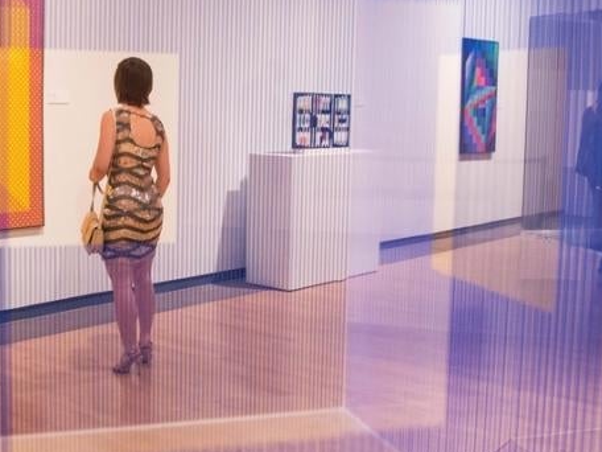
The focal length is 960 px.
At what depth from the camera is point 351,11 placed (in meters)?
3.51

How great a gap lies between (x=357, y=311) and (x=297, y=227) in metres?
0.48

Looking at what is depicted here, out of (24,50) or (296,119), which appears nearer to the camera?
(24,50)

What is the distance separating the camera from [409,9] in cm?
340

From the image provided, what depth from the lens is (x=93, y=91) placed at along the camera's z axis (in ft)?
9.31

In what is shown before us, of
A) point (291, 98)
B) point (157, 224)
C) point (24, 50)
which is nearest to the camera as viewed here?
point (24, 50)

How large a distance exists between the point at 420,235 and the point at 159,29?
1170mm

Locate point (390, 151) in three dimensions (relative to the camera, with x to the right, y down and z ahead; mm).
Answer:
(340, -285, 3628)

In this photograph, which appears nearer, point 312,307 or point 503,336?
point 503,336

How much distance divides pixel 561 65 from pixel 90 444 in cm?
208

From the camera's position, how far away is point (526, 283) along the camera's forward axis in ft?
9.45

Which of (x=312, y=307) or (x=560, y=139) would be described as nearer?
(x=560, y=139)

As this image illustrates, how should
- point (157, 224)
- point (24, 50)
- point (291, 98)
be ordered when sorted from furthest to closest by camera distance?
1. point (291, 98)
2. point (157, 224)
3. point (24, 50)

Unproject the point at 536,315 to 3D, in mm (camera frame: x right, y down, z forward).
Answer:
(699, 263, 2838)

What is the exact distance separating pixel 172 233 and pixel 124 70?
22.0 inches

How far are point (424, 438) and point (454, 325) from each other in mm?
436

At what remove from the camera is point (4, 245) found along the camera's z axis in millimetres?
2650

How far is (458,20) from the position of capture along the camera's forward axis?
10.4ft

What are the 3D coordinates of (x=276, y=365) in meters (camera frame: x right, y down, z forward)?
(-0.10, 0.57, 3.92)

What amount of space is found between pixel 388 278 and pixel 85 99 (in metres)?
1.32

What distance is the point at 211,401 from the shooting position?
352cm

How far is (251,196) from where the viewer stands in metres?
3.72

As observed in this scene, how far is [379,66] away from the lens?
11.8ft
